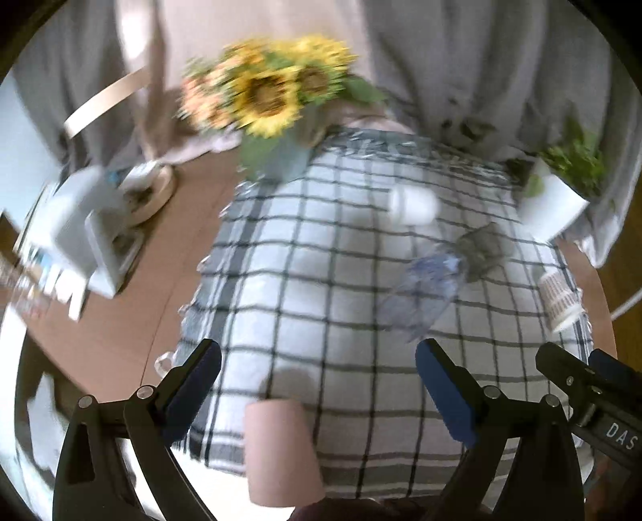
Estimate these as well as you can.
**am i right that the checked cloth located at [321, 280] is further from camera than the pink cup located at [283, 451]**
yes

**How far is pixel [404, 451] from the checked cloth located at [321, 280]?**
242 mm

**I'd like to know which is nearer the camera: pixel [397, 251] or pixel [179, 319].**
pixel [179, 319]

